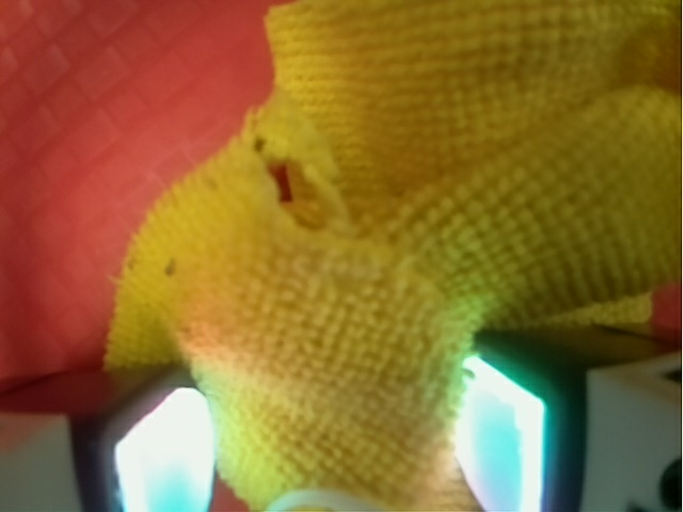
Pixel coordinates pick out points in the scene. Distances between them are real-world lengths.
Question: The point at (193, 81) from the point at (212, 65), distance?
Answer: ~0.5 centimeters

Question: Would the point at (212, 65) be more than 20 centimeters from the camera in this shot?
Answer: No

Question: distance from the point at (76, 81) to the point at (95, 50)?
Answer: ~0.8 centimeters

Question: What depth does the camera see the point at (193, 81) at?
Answer: ~7.1 centimeters

Question: Estimate, in the real 3D scene, the distance from the point at (101, 37) to the point at (29, 52).
Answer: ~1.6 centimeters

Question: Check whether the distance from the camera to the point at (95, 50) is below 10 centimeters.
Answer: Yes

Question: Say the depth of the point at (76, 81).
Answer: ~6.8 centimeters

